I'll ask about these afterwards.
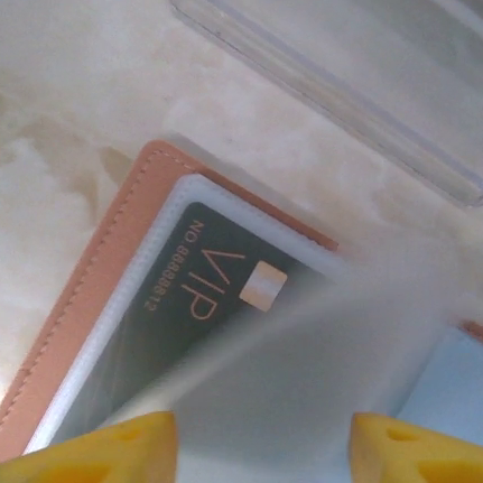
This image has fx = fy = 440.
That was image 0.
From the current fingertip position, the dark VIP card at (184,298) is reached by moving 2.0 cm left, 1.5 cm up and 3.1 cm forward.
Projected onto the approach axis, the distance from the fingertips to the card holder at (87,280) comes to 3.7 cm.
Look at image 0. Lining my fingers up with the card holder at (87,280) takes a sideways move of 4.7 cm left.
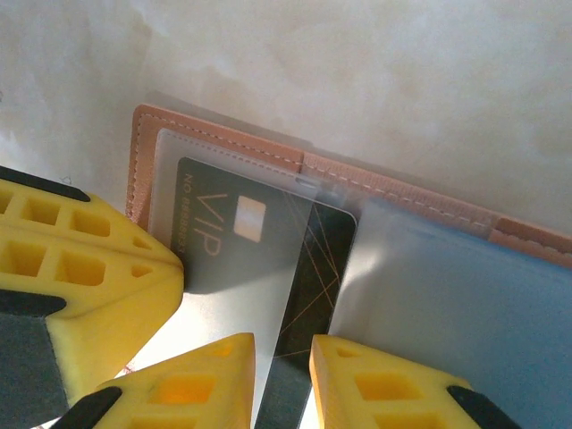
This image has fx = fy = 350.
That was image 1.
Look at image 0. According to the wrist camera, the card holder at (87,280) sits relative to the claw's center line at 1.8 cm up.
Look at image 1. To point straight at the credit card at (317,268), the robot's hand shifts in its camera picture up.
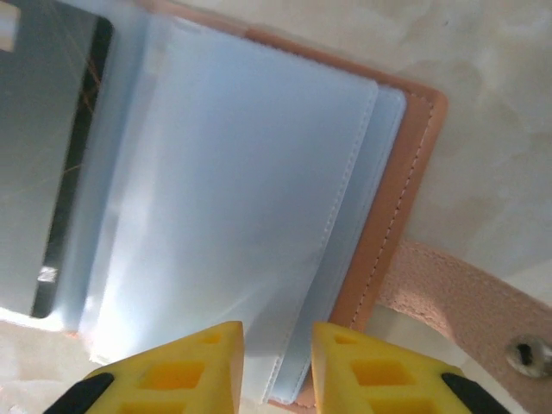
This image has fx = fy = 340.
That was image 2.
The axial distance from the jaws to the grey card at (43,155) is 2.1 cm.
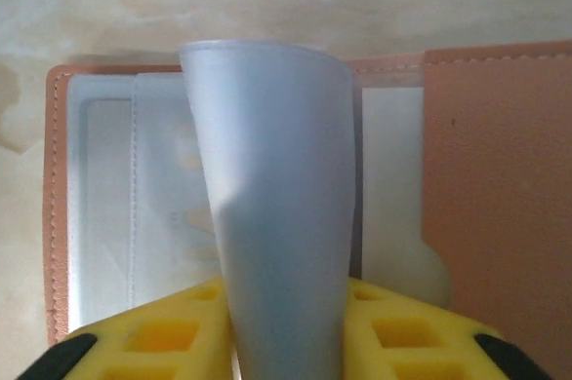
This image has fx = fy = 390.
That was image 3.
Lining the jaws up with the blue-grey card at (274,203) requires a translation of 0.2 cm left and 3.3 cm up.
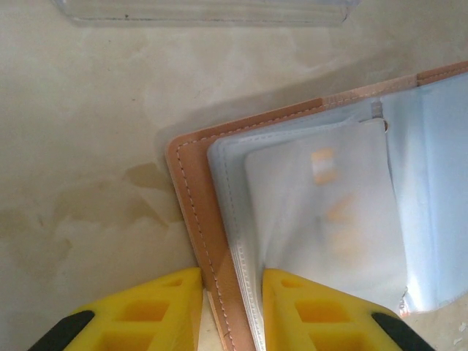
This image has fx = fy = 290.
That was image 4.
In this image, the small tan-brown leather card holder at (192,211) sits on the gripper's left.
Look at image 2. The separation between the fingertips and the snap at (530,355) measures 6.8 cm.
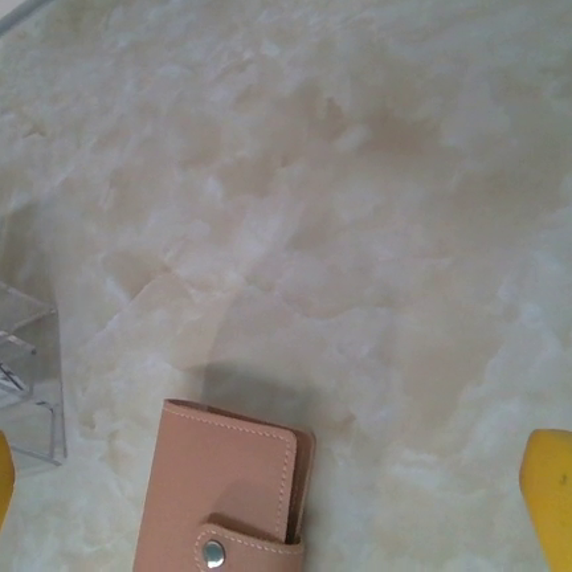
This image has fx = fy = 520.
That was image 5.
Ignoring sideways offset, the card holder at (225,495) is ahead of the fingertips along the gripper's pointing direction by 8.2 cm.
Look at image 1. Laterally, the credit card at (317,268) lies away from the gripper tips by 0.7 cm right.
